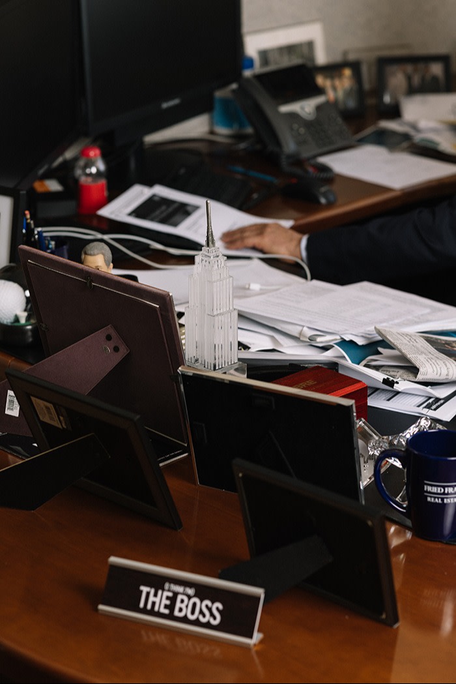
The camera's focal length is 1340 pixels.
Let me know the depth of the empire state building model. Give it in meters.
Answer:
1.75 meters.
Camera distance of the picture frame stand @ (280, 566), in meters?
Answer:
1.48 meters.
camera to the spot at (5, 439) distance pls
Give it in meters.
Answer:
1.82 meters.
